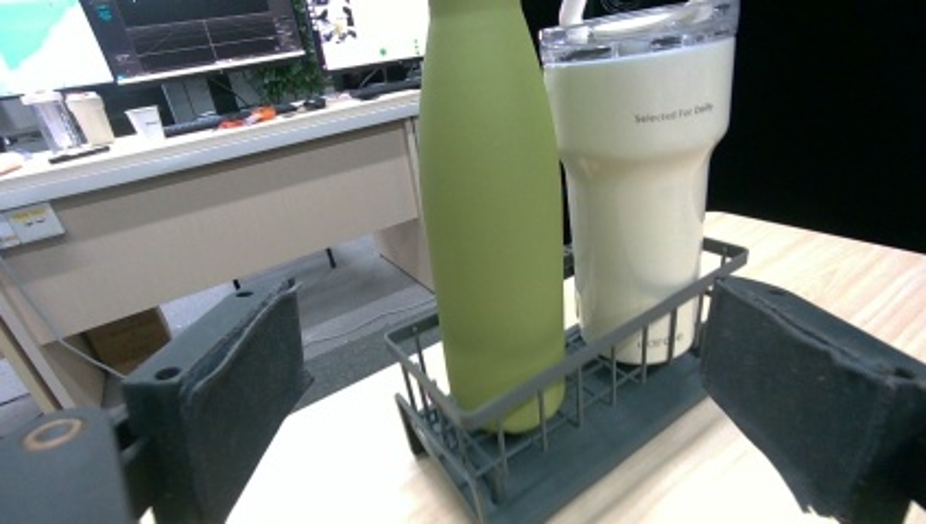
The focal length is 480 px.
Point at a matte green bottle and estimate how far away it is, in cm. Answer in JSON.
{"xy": [490, 160], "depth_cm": 19.5}
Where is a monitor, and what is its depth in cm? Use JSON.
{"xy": [169, 38], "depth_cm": 148.4}
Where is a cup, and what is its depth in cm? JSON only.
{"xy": [143, 116], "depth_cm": 125.3}
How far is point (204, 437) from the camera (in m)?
0.07
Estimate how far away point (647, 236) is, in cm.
26.9
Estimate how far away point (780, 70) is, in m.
1.08
